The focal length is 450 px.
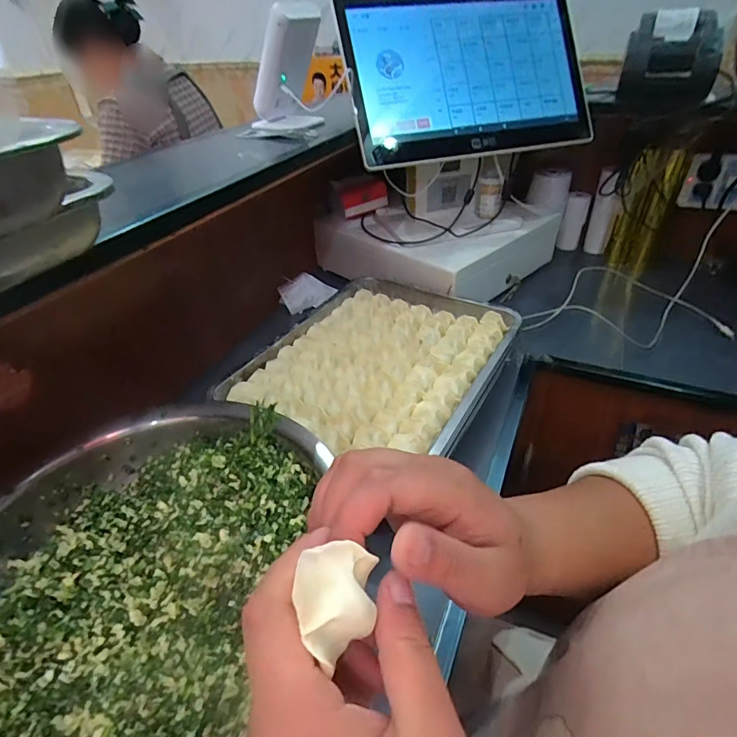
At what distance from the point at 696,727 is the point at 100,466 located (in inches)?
20.11

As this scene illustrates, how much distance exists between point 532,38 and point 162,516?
837 mm

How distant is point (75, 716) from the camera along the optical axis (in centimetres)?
32.1

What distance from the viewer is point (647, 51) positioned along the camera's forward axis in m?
0.723

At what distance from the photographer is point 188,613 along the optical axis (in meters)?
0.357

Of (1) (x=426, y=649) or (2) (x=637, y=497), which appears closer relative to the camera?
(1) (x=426, y=649)

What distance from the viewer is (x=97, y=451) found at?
46.8 cm

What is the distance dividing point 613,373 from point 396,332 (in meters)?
0.329

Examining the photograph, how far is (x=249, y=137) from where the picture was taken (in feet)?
2.064

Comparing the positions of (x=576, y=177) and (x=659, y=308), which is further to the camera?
(x=576, y=177)

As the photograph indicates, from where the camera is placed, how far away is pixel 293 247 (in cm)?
95.0

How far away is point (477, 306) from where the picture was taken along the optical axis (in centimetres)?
69.3

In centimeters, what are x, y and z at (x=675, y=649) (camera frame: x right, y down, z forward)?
(12.6, 11.5, 18.4)

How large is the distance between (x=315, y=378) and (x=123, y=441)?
22.8 centimetres

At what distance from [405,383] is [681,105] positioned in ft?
2.218

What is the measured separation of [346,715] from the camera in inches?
5.53

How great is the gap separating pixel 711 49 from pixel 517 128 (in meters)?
0.306

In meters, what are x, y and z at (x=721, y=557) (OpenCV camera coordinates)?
(0.162, 0.086, 0.206)

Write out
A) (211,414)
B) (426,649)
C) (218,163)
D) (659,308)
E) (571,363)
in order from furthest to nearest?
(659,308), (571,363), (218,163), (211,414), (426,649)

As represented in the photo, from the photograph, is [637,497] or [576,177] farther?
[576,177]

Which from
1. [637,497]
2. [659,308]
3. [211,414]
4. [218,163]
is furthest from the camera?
[659,308]

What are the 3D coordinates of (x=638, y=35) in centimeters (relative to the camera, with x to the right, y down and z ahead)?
(43.4, -53.3, 72.2)

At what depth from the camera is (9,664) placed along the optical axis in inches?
12.88
